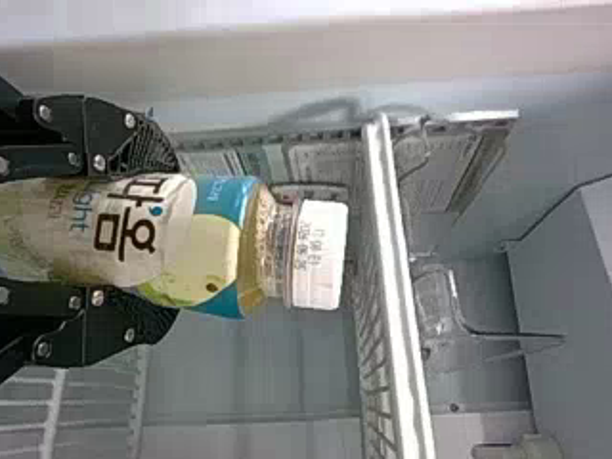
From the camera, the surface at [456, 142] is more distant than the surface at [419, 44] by 0.085 m.
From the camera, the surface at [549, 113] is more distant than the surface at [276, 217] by 0.130 m.
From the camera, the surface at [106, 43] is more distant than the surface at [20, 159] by 0.107 m.
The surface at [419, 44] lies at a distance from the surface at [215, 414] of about 0.482 m.
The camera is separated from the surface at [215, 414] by 0.523 m.
